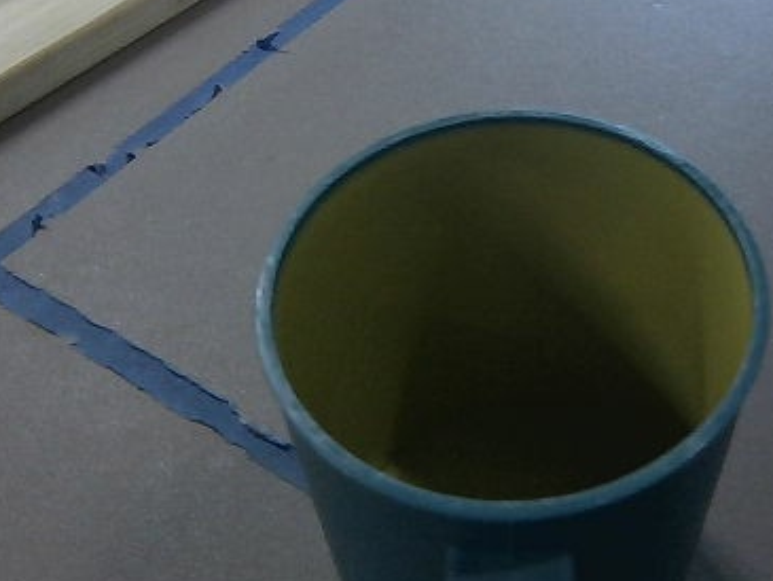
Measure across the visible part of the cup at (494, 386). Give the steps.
Real size ≈ 7.0 cm
Edges: (274, 386), (750, 386)
Size in the image = 750 - 274 = 476 px
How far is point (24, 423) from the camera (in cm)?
24.7
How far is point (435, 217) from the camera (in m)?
0.200
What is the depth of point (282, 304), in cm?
16.6
